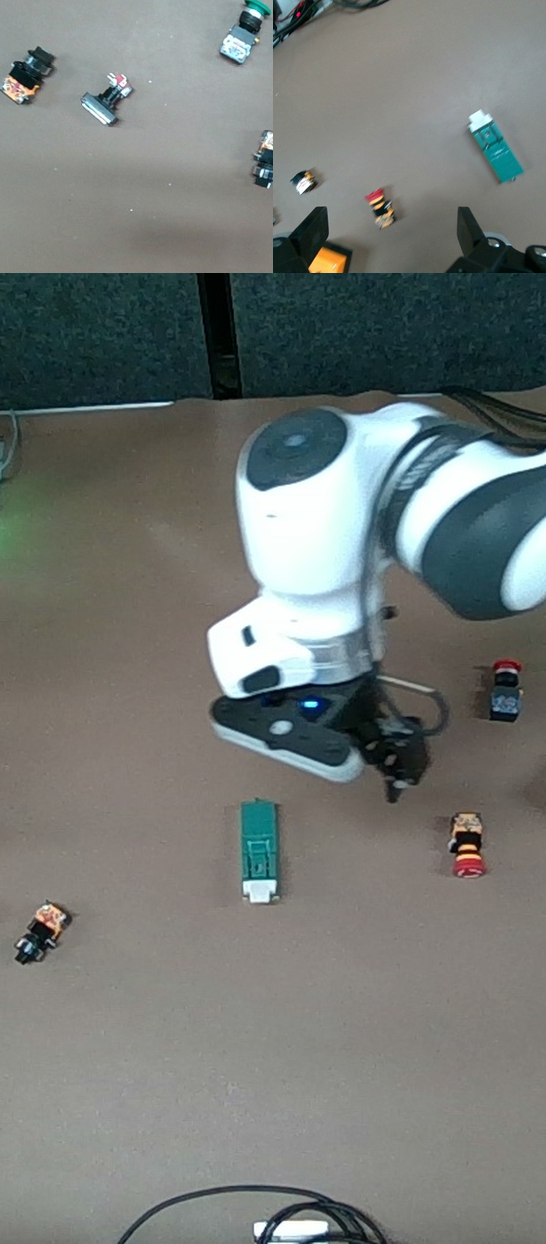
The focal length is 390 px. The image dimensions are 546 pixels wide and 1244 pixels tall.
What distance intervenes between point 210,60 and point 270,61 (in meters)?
0.081

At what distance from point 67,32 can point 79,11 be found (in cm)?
3.2

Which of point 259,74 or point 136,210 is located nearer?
point 259,74

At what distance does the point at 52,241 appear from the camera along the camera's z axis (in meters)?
0.584

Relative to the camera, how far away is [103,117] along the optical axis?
53.4 cm

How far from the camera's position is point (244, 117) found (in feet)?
1.745

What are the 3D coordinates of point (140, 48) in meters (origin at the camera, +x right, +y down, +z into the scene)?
(0.007, -0.117, 0.546)

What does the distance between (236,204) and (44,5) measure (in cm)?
37.2

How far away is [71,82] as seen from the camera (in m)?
0.562

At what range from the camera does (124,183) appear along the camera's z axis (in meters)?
0.562

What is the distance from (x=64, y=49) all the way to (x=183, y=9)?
0.167 meters

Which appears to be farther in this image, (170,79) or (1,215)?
(1,215)

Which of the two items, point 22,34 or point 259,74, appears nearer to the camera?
point 259,74

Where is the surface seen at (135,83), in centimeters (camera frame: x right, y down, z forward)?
(0.0, -7.1, 55.0)

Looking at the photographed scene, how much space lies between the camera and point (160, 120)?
1.800ft

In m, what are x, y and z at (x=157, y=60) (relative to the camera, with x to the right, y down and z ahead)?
(0.029, -0.102, 0.544)

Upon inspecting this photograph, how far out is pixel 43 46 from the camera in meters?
0.564

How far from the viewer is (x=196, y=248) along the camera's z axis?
55.4cm

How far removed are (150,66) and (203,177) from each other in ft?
0.550

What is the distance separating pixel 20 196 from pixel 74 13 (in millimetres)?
263

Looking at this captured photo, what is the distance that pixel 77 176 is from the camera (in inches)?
22.47
